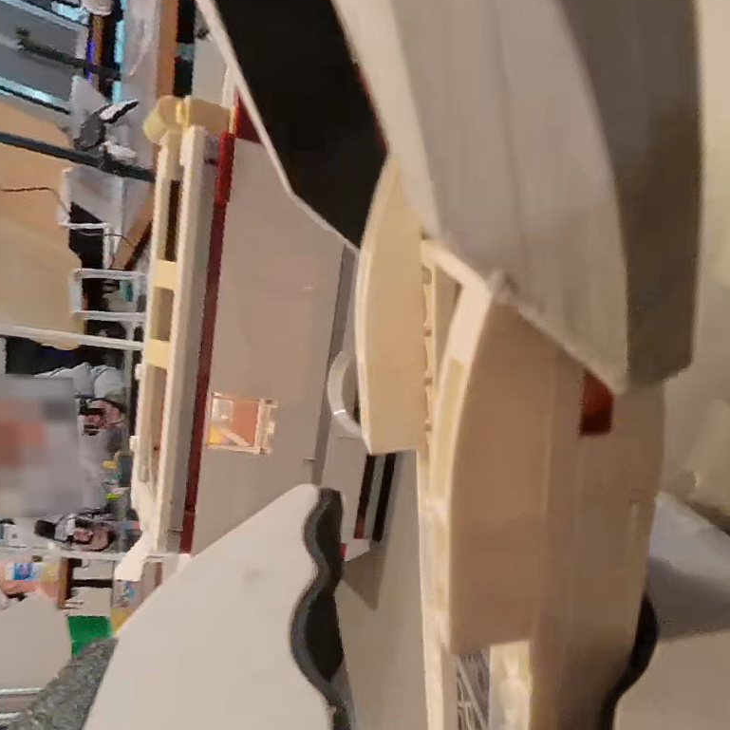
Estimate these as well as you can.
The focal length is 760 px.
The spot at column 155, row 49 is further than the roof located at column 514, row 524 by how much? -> About 69.6 in
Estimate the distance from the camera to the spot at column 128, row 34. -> About 91.0 in
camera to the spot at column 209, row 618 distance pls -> About 3.7 in
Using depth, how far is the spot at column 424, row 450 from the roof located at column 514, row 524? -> About 1.9 in
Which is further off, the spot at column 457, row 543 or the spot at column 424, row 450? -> The spot at column 424, row 450
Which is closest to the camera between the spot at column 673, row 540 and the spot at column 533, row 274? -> The spot at column 533, row 274
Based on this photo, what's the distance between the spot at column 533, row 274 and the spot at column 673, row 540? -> About 2.4 in
